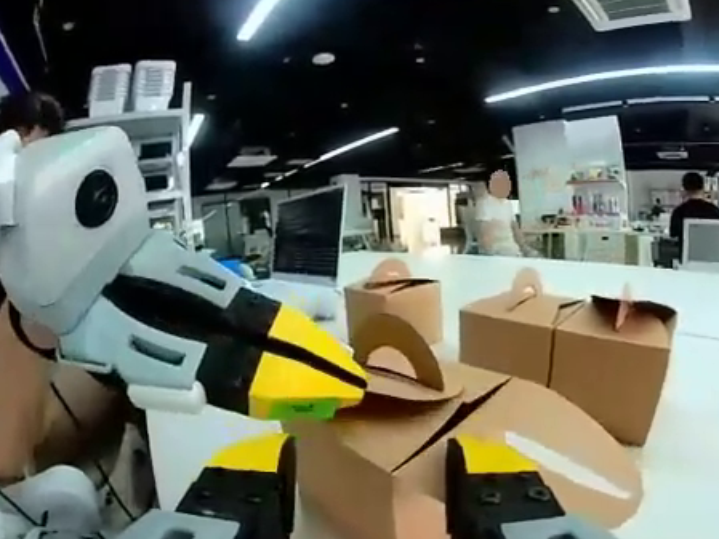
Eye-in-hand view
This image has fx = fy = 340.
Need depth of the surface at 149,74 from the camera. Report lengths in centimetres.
The surface at 149,74 sits about 171.2 cm away.

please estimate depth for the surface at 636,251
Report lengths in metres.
It's 2.450 m away.

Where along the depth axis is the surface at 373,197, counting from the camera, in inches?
211.7 in from the camera.

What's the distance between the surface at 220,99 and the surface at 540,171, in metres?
About 4.578 m.

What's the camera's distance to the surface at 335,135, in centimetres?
Maybe 505.2 cm.

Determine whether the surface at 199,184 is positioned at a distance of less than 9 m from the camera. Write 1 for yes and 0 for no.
1

